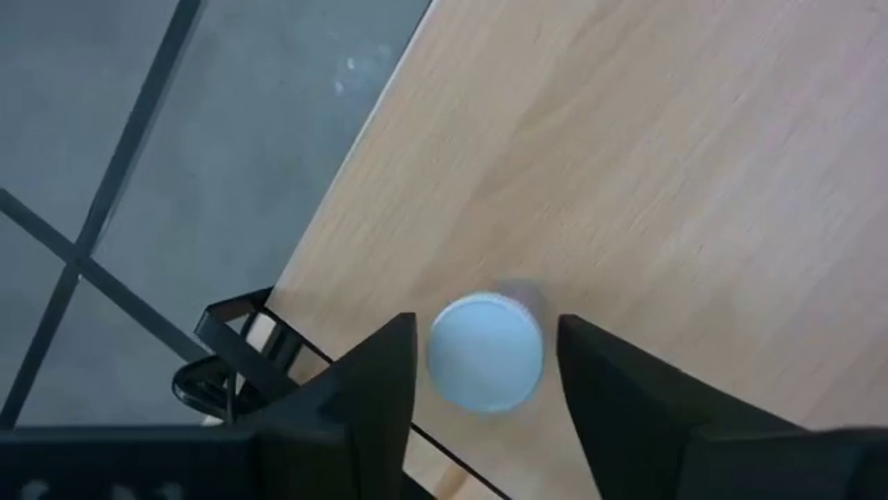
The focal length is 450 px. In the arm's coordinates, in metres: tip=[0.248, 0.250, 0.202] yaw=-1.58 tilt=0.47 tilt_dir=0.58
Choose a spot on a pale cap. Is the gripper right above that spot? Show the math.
Pale cap: at (484, 353)
Going straight down, the gripper lands at: (489, 332)
Offset right in the image ≈ 0.001 m
Offset up in the image ≈ -0.002 m
Image right, in the arm's axes = (cos(yaw), sin(yaw)) = (cos(-1.58), sin(-1.58)) = (-0.009, -1.000)
Image up, in the arm's axes = (-sin(yaw), cos(yaw)) = (1.000, -0.009)
Move = offset right × image right + offset up × image up = 0.001 × (-0.009, -1.000) + (-0.002) × (1.000, -0.009) = (-0.002, -0.001) m
New position = tip + move = (0.248, 0.250) + (-0.002, -0.001) = (0.246, 0.249) m
Length of the move = √((-0.002)² + (-0.001)²) = 0.002 m
Lined up (within 0.02 m)? 0.002 < 0.02, so yes
